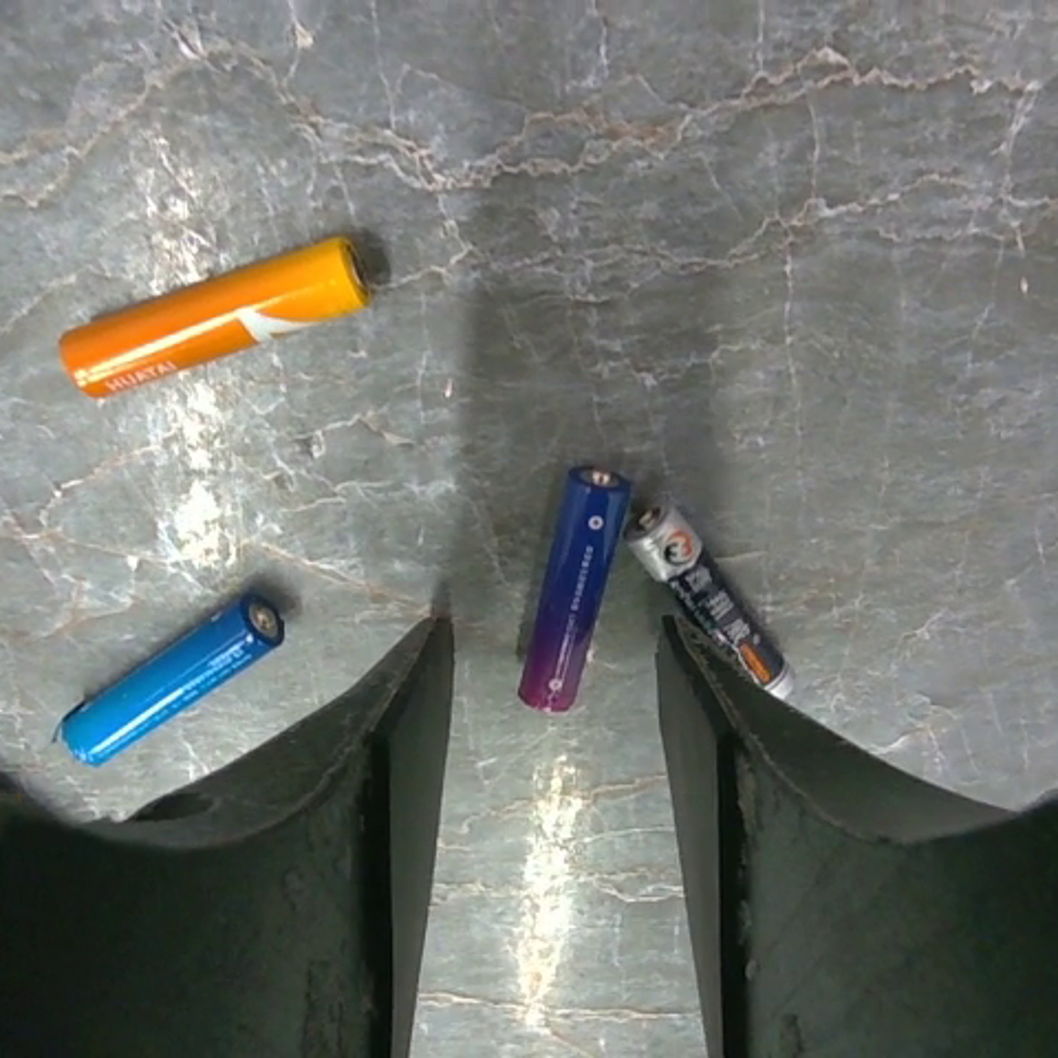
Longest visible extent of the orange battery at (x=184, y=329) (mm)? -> 43 mm
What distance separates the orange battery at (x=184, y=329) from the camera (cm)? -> 11.8 cm
